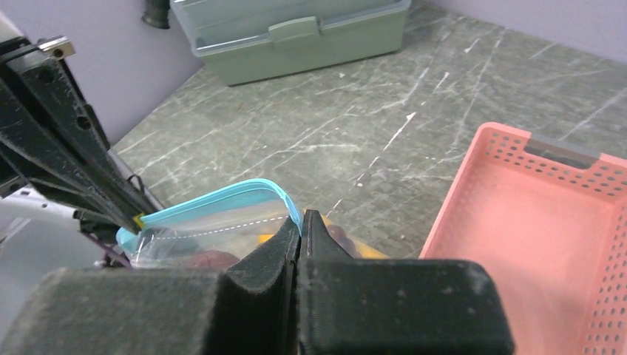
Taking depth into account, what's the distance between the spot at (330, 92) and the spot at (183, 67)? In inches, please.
Estimated: 14.8in.

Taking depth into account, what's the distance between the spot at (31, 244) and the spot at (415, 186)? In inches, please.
Estimated: 29.5in.

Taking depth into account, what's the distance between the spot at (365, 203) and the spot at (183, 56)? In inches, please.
Estimated: 22.0in.

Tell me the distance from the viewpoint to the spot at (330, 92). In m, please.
It's about 0.655m away.

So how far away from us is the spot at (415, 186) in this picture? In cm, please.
Around 52.2cm.

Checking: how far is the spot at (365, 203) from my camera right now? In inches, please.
Around 20.8in.

